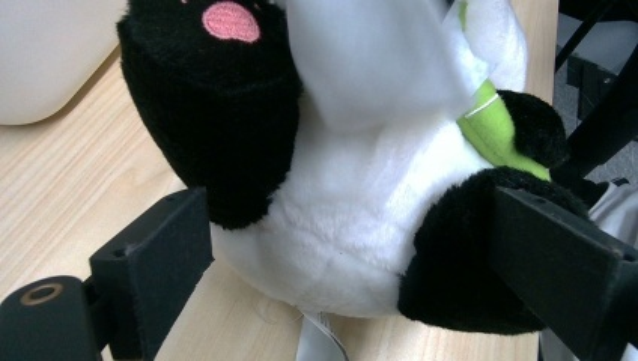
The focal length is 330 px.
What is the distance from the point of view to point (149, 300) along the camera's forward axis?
0.214 feet

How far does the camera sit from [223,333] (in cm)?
16.6

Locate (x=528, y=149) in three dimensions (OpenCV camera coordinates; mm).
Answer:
(77, -11, 119)

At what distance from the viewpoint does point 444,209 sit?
0.11 m

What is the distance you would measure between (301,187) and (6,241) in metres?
0.18

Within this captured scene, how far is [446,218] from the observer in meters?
0.10

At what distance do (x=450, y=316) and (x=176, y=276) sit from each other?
0.09 meters

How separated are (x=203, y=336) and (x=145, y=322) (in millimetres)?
116

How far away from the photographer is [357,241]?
0.11 m

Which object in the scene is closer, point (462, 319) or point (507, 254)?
point (507, 254)

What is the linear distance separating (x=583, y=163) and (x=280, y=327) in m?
0.55

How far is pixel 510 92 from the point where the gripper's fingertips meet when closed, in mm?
75

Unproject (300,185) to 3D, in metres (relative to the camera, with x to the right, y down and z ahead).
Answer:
(-0.006, 0.002, 0.110)

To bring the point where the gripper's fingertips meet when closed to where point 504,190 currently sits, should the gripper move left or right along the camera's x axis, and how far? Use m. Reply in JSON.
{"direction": "right", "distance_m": 0.037}

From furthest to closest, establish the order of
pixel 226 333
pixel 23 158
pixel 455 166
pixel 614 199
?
pixel 614 199
pixel 23 158
pixel 226 333
pixel 455 166

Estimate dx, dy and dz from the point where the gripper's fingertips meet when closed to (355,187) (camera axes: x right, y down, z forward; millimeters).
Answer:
(3, -5, -5)

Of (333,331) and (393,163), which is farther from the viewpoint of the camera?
(333,331)

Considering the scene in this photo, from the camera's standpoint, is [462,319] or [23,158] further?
[23,158]

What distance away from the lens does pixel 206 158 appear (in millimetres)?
95

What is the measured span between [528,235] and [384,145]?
0.160ft

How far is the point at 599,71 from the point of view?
1.31 m

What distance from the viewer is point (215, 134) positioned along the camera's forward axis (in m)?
0.09

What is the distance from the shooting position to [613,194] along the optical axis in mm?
339

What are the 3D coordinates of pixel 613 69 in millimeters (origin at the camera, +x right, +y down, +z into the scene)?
(1192, -450, 1317)

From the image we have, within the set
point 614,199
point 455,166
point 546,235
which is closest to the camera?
point 546,235

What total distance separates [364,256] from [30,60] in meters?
0.20

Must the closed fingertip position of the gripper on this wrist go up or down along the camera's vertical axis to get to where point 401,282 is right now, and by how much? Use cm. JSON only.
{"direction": "down", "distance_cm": 2.8}
